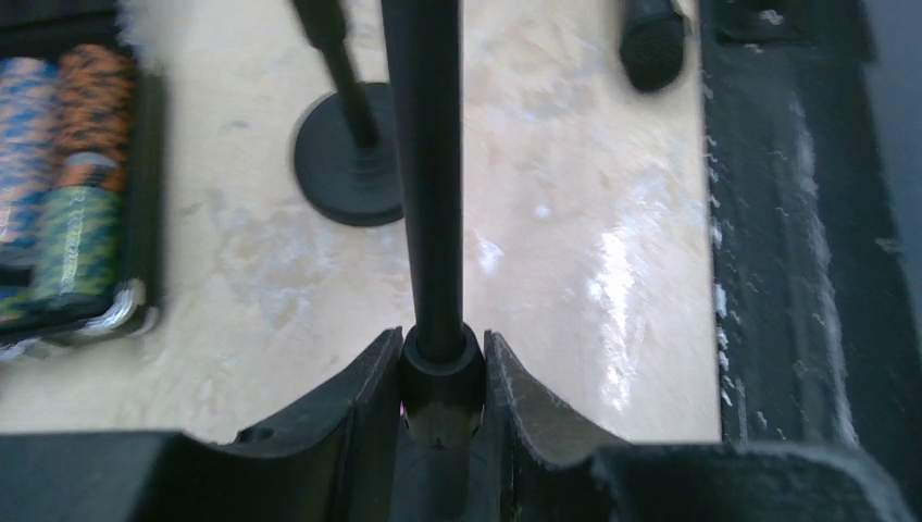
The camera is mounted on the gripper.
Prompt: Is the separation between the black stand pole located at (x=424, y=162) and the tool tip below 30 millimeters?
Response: No

